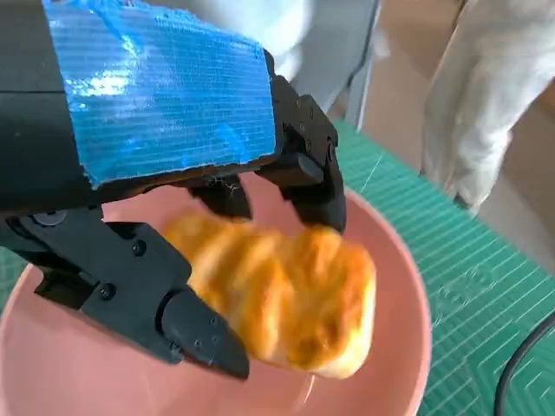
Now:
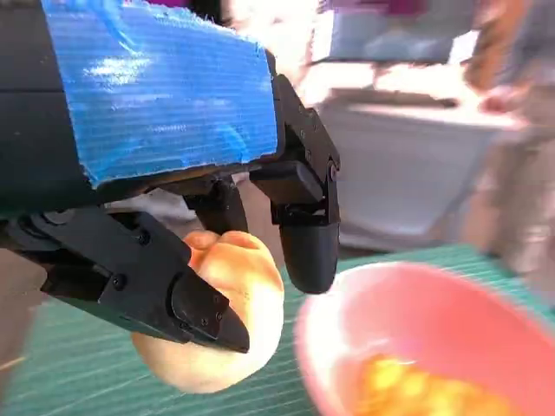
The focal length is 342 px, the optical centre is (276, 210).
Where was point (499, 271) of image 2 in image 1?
[373, 147]
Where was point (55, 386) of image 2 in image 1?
out of view
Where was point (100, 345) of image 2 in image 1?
out of view
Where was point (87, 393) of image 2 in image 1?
out of view
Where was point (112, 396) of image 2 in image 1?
out of view
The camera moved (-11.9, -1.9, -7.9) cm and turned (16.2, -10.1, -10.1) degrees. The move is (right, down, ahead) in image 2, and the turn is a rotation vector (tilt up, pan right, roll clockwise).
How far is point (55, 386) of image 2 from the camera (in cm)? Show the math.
Match in image 1: out of view, so can't triangulate
Estimated depth ≈ 28.9 cm
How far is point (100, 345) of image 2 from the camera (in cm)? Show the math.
Match in image 1: out of view, so can't triangulate
Estimated depth ≈ 32.8 cm
